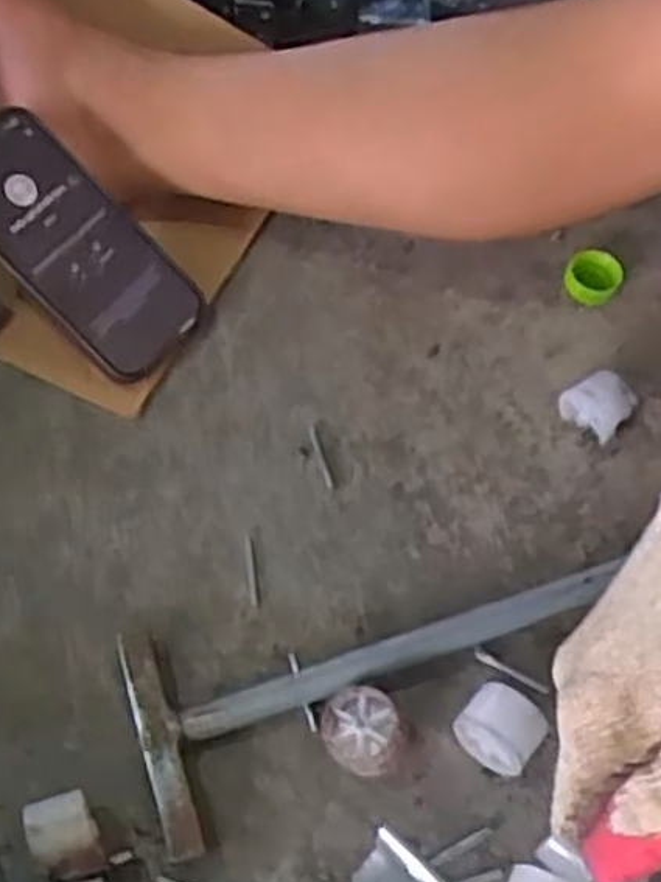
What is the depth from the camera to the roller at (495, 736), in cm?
47.3
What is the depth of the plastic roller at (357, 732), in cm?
47.1
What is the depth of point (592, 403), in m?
0.549
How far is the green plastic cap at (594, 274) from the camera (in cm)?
60.9
